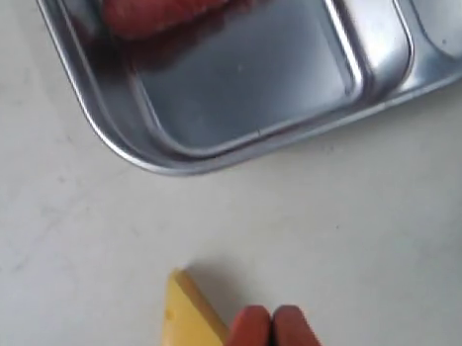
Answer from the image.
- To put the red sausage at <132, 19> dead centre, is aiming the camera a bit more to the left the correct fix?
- yes
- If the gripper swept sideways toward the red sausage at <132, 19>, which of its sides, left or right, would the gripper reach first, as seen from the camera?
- right
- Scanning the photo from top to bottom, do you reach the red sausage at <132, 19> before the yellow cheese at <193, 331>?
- yes
